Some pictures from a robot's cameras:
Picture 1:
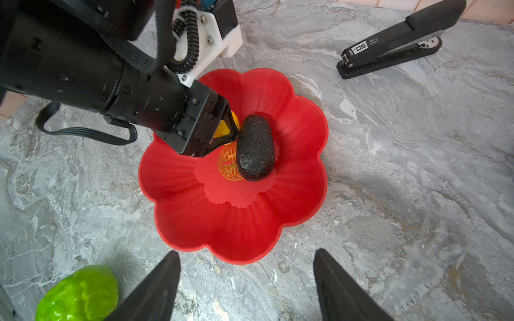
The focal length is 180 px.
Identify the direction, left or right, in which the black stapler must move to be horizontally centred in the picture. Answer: left
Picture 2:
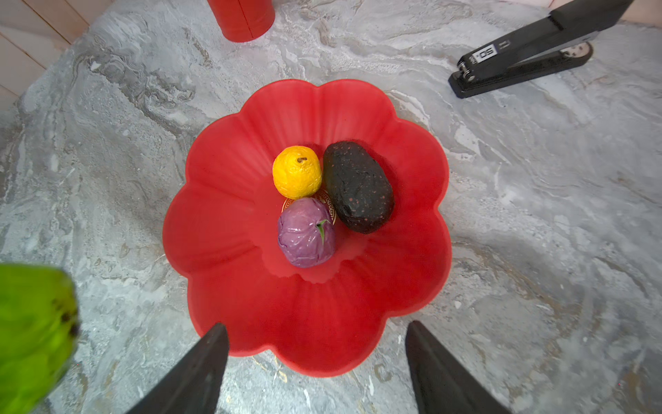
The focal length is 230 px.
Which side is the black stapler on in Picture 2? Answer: right
